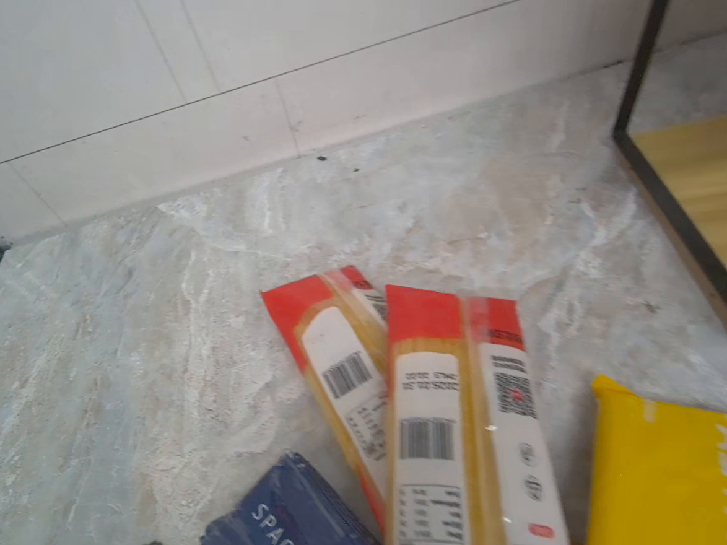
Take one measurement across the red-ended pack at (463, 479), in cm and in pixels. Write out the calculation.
Real size ≈ 8.0 cm
Edges: (391, 479), (553, 479)
Apparent size = 553 − 391 = 162 px
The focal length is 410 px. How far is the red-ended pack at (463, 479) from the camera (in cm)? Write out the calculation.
Distance = focal length × real size ÷ apparent size = 410 × 8.0 ÷ 162 = 20.2 cm
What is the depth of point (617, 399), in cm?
23.5
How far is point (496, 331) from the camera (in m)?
0.248
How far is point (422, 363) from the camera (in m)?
0.241
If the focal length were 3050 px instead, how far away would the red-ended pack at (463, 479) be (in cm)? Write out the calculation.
Distance = focal length × real size ÷ apparent size = 3050 × 8.0 ÷ 162 = 150.6 cm
